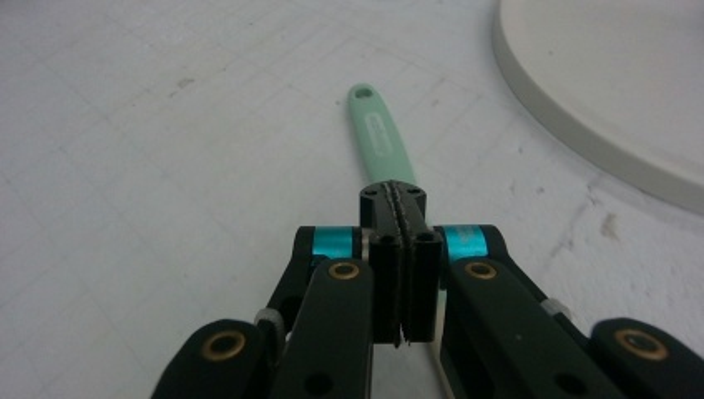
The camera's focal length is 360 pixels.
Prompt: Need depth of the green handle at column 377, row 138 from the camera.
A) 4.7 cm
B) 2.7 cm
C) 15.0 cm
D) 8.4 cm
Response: C)

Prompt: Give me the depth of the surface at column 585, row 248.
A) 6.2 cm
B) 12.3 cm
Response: B)

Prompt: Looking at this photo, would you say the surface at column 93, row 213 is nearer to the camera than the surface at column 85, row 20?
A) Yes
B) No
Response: A)

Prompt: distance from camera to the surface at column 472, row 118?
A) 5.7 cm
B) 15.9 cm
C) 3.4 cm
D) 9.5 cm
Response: B)

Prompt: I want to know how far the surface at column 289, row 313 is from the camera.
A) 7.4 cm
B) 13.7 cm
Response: A)

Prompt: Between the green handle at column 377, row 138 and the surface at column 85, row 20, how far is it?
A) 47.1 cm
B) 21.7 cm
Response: B)

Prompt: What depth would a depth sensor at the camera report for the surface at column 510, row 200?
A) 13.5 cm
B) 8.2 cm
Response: A)

